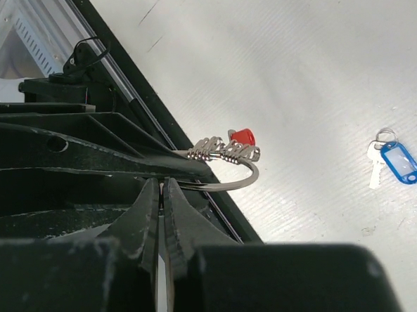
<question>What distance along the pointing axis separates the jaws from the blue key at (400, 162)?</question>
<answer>4.2 inches in the pointing direction.</answer>
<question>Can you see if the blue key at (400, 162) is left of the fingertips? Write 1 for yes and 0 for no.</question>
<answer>0</answer>
